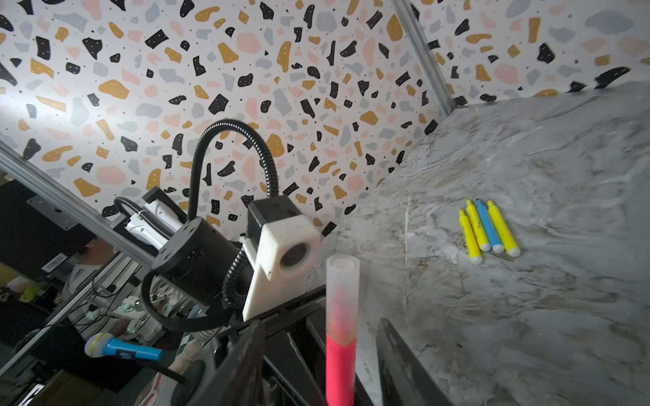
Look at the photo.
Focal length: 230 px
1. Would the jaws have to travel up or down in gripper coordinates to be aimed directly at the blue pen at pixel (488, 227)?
Down.
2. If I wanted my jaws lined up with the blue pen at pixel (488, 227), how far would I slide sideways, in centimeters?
28.7 centimeters right.
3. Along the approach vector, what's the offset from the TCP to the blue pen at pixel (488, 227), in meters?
About 0.260 meters.
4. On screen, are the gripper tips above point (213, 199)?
No.
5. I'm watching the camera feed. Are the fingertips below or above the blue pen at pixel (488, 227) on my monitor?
Below.
